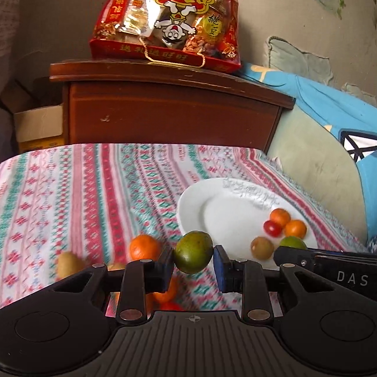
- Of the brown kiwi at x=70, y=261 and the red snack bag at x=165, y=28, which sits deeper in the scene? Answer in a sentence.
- For the brown kiwi at x=70, y=261 versus the red snack bag at x=165, y=28, the deeper object is the red snack bag.
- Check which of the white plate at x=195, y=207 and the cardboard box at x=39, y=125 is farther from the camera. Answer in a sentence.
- Of the white plate at x=195, y=207 and the cardboard box at x=39, y=125, the camera is farther from the cardboard box.
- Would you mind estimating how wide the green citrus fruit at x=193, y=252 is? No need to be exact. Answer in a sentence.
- Edge to edge, the green citrus fruit at x=193, y=252 spans 26 mm.
